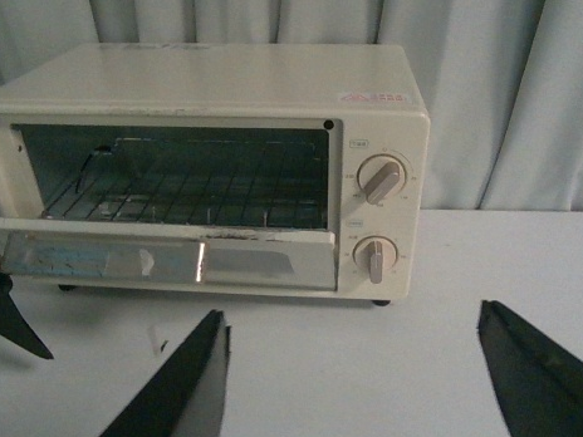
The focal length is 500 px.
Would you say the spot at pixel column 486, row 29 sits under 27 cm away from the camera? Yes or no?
No.

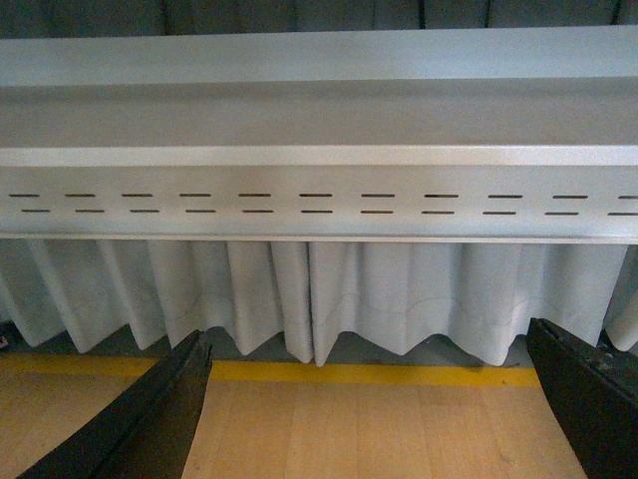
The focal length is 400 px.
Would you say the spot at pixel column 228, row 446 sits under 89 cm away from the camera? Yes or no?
Yes.

